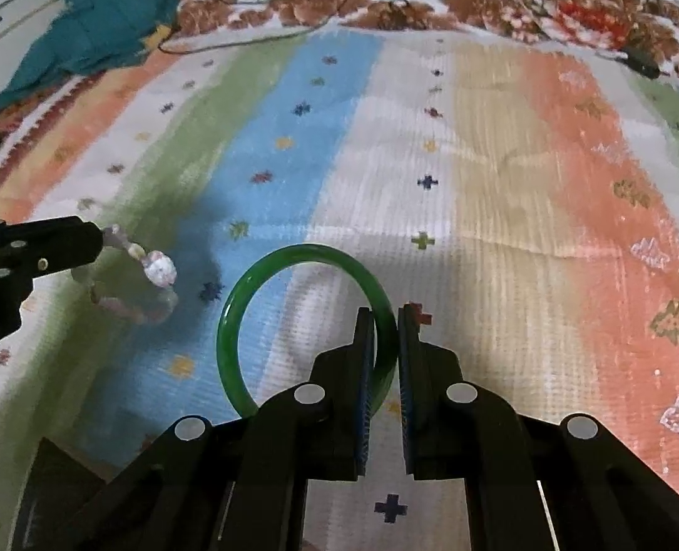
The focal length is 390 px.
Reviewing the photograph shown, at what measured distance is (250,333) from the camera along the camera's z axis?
0.239 m

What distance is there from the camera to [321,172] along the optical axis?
31.7 centimetres

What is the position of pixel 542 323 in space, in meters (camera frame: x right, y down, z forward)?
(0.123, 0.032, 0.213)

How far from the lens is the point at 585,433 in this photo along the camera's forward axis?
0.059m

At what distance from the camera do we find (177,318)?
0.252 meters

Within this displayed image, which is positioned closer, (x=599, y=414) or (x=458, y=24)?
(x=599, y=414)

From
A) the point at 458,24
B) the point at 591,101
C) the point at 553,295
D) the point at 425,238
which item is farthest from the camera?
the point at 458,24

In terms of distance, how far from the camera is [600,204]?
260mm

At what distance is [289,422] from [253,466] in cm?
1.4

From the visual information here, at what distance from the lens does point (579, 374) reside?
0.191m

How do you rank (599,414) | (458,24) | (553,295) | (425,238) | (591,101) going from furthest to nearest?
(458,24), (591,101), (425,238), (553,295), (599,414)

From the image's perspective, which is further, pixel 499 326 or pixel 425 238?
pixel 425 238

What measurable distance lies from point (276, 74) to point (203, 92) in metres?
0.098

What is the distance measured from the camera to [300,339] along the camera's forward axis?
0.761 feet

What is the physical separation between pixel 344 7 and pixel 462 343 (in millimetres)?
624

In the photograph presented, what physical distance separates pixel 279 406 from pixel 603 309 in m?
0.227

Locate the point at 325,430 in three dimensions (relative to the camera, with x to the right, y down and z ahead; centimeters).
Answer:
(-0.4, 3.2, 7.6)

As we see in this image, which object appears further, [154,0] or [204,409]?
[154,0]

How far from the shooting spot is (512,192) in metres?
0.280

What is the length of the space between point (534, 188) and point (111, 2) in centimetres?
87.8

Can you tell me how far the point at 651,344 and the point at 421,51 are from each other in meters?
0.449

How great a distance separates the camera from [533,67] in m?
0.408

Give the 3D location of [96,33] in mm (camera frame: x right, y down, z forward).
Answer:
(-523, -459, 552)
